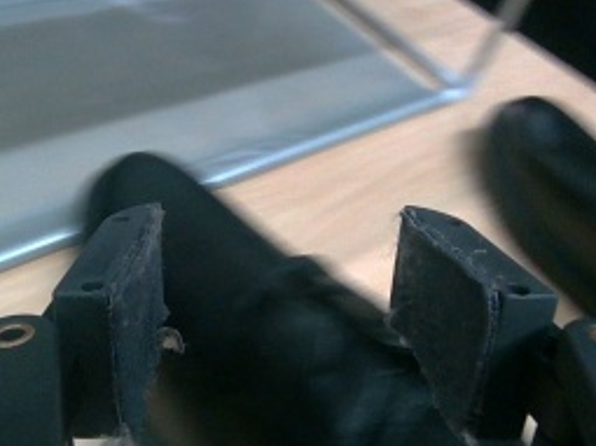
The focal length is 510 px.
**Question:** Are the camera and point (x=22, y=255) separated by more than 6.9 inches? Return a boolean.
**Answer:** true

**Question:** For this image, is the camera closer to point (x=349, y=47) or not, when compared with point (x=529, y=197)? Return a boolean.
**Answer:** false

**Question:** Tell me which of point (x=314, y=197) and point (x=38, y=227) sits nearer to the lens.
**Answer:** point (x=38, y=227)

